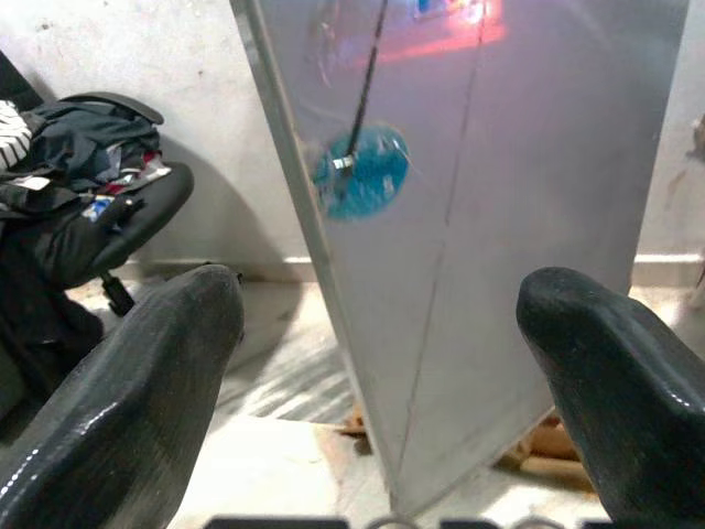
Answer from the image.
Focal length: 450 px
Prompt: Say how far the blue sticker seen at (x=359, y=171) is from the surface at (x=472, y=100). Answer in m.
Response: 0.115 m

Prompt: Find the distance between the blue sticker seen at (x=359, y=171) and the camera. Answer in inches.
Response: 12.2 in

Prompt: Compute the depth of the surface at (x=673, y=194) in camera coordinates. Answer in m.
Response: 0.979 m

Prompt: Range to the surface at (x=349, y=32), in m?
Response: 0.268 m

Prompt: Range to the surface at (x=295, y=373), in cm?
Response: 118.2 cm

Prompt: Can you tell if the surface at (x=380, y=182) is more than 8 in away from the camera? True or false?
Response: true

